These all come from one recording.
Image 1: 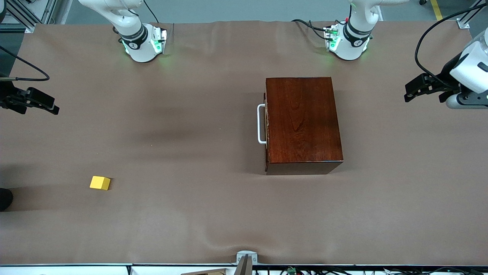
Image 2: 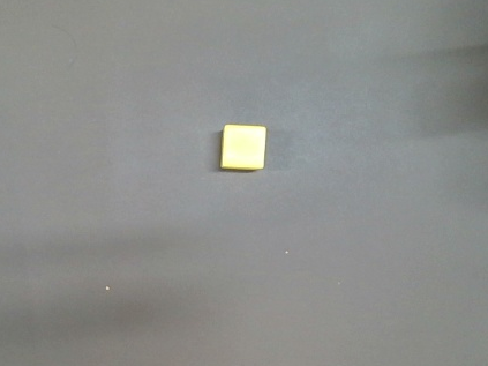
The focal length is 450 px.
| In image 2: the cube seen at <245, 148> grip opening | 5 cm |
